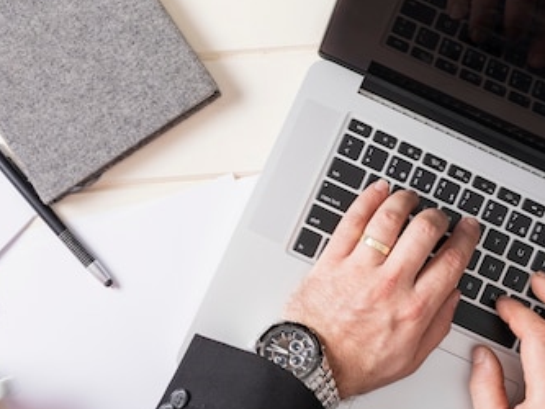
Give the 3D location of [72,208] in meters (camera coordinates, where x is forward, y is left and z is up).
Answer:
(0.82, 0.20, 0.00)

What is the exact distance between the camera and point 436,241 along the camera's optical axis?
75 cm

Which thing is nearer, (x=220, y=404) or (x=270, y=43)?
(x=220, y=404)

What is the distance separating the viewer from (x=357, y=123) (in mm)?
789

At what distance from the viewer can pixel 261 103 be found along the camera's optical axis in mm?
835

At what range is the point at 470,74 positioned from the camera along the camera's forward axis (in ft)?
2.36

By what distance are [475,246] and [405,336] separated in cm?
11

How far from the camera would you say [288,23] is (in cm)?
84

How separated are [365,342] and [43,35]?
0.43 metres

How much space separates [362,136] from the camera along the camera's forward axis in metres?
0.79

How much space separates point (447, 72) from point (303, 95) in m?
0.14

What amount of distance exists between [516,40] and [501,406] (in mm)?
325

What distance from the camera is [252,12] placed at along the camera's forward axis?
2.77 ft

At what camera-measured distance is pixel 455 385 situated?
2.52 ft

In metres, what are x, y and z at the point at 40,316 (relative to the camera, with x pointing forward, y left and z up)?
(0.81, 0.22, -0.11)

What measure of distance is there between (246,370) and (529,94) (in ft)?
1.11

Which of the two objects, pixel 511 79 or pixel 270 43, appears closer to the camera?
pixel 511 79

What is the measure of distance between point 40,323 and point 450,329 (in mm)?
393

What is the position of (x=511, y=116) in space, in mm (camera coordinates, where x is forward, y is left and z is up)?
(749, -218, 80)

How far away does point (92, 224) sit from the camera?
2.68 ft
